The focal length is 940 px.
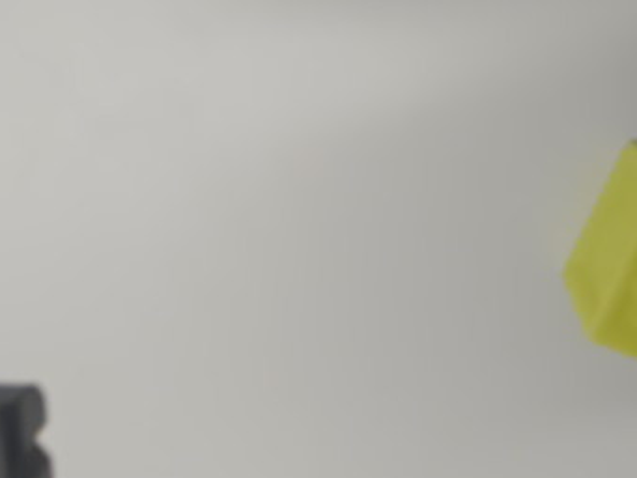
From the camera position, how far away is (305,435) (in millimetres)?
369

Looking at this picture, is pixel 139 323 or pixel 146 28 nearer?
pixel 146 28

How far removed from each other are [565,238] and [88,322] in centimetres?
17.6

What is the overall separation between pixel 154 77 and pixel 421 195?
0.329ft

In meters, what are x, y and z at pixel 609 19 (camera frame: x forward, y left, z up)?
(0.306, -0.098, 0.074)

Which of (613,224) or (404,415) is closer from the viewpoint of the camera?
(613,224)

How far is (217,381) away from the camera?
14.35 inches

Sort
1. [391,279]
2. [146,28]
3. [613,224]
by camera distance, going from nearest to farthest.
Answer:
[613,224]
[146,28]
[391,279]

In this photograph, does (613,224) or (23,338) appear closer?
(613,224)

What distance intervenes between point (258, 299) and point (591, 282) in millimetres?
121

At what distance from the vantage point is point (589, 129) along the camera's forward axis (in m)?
0.319

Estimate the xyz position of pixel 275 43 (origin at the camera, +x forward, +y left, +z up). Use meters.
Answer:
(0.320, 0.015, 0.066)

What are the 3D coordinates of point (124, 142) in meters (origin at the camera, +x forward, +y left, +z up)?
(0.337, 0.067, 0.034)

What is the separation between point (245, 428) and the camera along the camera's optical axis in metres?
0.370

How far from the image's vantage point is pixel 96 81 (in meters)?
0.331

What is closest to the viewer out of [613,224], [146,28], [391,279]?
[613,224]

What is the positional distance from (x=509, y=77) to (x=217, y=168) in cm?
10.7

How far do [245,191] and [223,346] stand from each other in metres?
0.061

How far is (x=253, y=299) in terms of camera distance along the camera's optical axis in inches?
13.86

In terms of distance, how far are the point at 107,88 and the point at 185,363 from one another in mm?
105

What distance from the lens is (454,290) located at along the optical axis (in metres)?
0.343

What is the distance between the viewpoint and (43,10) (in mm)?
324

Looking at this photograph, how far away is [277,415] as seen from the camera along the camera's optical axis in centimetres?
36.7
